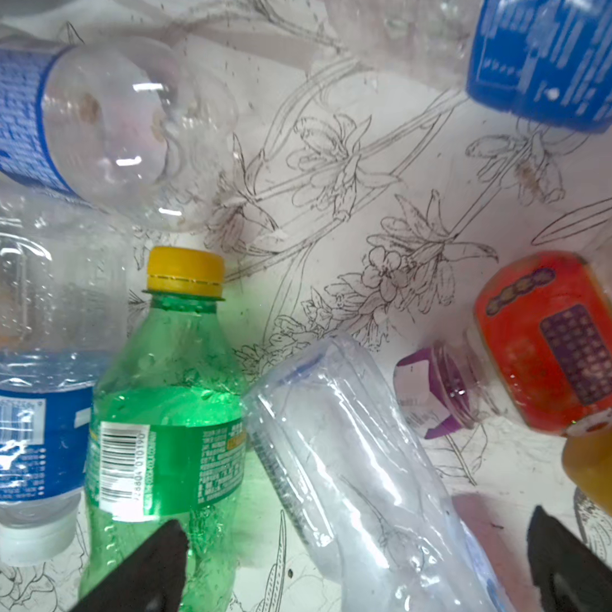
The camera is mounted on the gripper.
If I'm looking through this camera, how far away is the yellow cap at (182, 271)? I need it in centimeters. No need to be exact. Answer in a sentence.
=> The z-distance from the camera to the yellow cap at (182, 271) is 15 centimeters.
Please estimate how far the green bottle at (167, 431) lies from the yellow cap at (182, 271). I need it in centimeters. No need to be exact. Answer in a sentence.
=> The yellow cap at (182, 271) lies at a distance from the green bottle at (167, 431) of about 6 centimeters.
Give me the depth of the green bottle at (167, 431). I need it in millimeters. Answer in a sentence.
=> Looking through the camera, the green bottle at (167, 431) is about 140 millimeters away.
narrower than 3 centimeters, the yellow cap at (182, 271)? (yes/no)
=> Yes.
